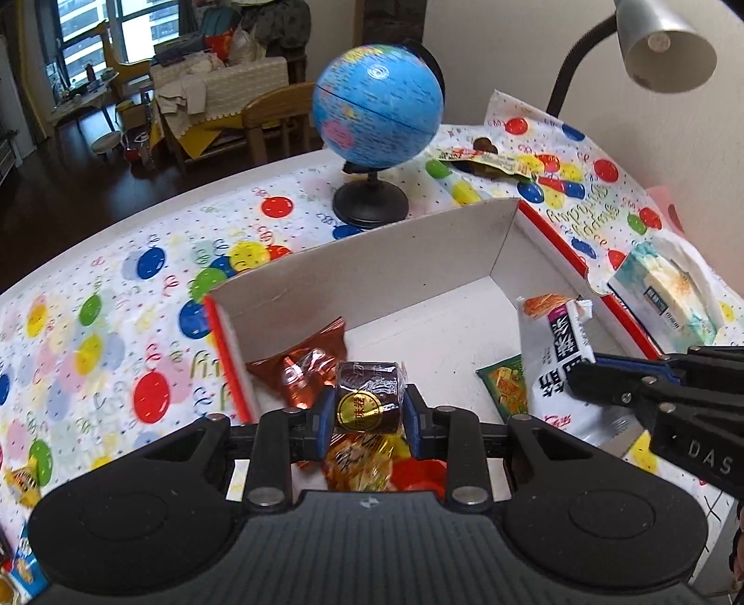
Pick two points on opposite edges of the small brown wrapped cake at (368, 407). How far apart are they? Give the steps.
Physical size: about 3.1 cm
Endpoints: (368, 433), (370, 362)
Size in pixels = sqrt((370 - 368)^2 + (433 - 362)^2) = 71 px
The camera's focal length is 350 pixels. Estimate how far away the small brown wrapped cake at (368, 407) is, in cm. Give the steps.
Distance = focal length * physical size / size in pixels = 350 * 3.1 / 71 = 15.3 cm
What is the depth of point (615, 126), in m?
0.52
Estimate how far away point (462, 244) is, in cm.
30.7
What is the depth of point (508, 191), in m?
0.47
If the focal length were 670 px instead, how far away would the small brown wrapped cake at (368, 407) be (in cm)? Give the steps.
Distance = focal length * physical size / size in pixels = 670 * 3.1 / 71 = 29.3 cm
